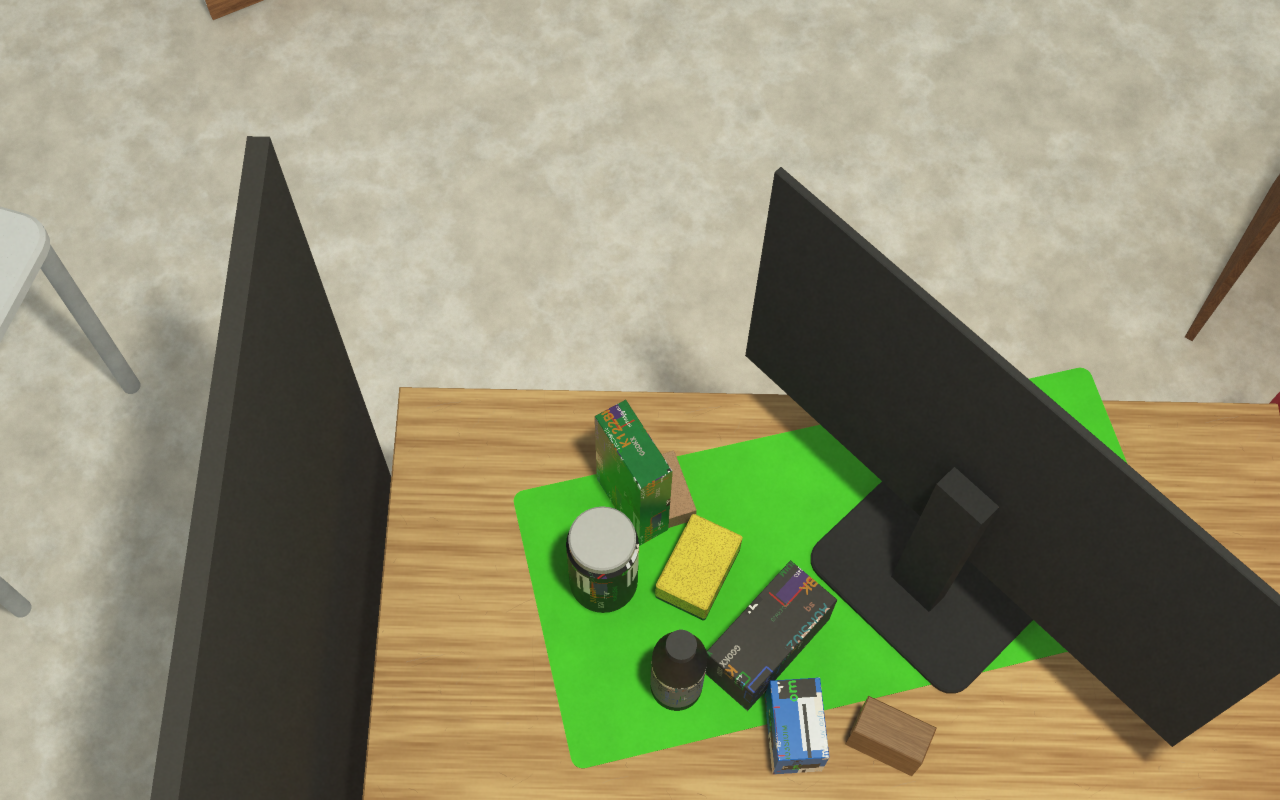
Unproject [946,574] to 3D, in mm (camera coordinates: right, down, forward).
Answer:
(308, 175, 1570)

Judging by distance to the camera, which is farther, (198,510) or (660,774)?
(660,774)

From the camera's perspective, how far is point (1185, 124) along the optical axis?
2.685 meters

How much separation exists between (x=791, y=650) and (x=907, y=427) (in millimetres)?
274

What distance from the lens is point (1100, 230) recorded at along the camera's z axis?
2595 millimetres

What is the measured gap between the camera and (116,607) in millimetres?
2305

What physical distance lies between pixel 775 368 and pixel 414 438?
426mm

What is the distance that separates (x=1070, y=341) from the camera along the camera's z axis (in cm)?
250.7

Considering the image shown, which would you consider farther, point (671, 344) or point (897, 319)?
point (671, 344)

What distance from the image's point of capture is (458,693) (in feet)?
5.395

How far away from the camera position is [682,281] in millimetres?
2546

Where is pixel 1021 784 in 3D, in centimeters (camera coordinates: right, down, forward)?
(39.3, 39.6, 161.1)

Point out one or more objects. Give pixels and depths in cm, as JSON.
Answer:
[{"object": "box", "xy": [796, 726], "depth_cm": 156.4}, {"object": "monitor", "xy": [992, 494], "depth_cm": 143.5}]

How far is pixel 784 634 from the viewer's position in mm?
1598

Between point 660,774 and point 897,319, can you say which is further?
point 660,774

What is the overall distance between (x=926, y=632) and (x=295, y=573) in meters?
0.662

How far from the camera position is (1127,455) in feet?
5.796

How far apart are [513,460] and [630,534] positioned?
23.8cm
